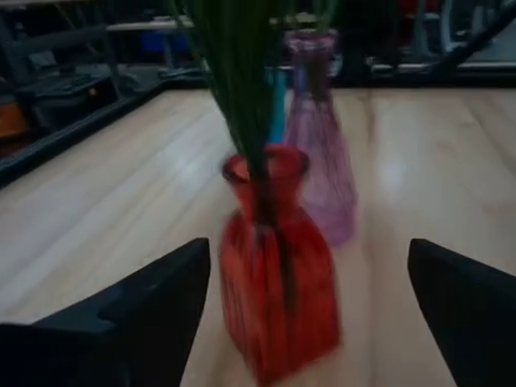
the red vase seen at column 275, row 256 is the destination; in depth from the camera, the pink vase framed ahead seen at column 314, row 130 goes closer
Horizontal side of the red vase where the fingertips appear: right
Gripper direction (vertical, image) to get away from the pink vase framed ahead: down.
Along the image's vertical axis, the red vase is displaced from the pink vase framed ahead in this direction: down.
